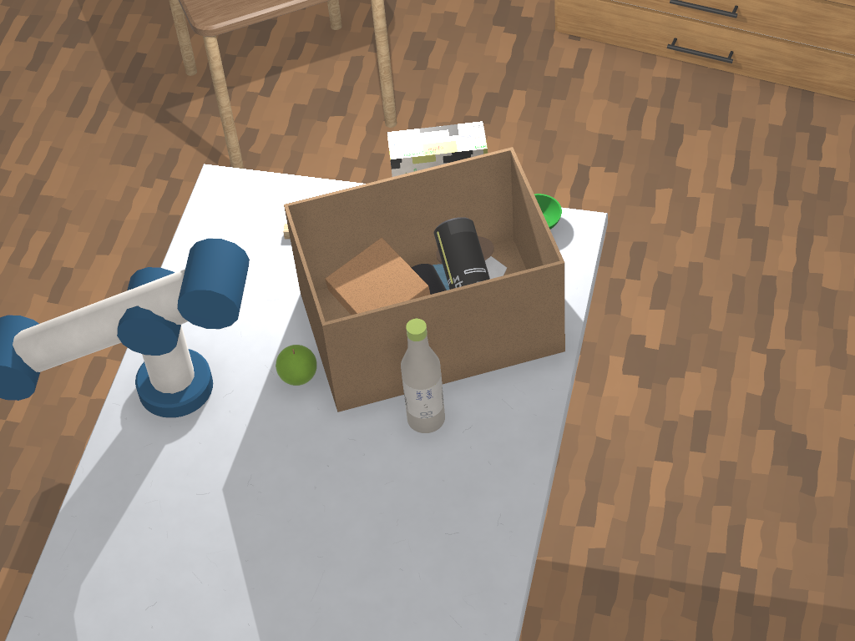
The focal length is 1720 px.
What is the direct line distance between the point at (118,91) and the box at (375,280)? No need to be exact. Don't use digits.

six feet

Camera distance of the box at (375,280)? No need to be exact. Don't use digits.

nine feet

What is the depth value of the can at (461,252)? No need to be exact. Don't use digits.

nine feet

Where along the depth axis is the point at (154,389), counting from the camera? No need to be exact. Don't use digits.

nine feet

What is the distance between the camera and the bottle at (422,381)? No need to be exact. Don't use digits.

eight feet

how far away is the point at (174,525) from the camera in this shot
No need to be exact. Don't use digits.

nine feet

